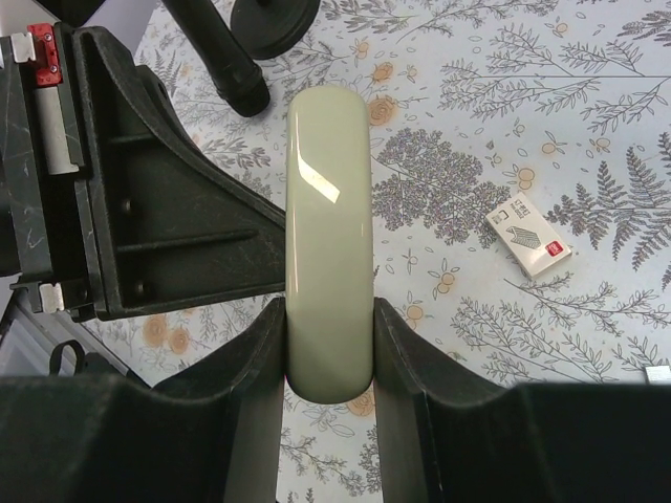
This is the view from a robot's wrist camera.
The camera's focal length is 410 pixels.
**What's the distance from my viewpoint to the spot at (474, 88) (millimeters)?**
333mm

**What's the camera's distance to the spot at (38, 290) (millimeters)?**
125mm

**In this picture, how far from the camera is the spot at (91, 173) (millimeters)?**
136mm

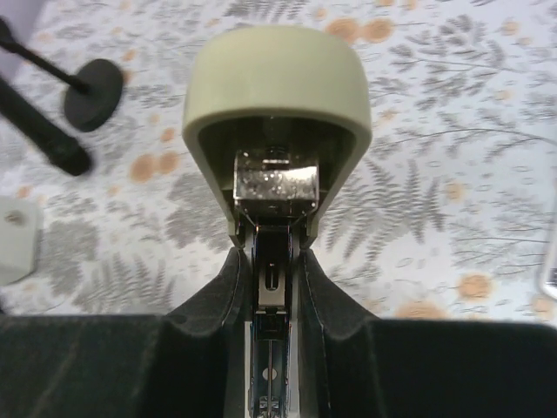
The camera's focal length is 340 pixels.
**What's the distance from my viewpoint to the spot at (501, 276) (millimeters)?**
264mm

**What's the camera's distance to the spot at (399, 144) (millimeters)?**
320mm

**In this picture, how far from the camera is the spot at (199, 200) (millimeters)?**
390mm

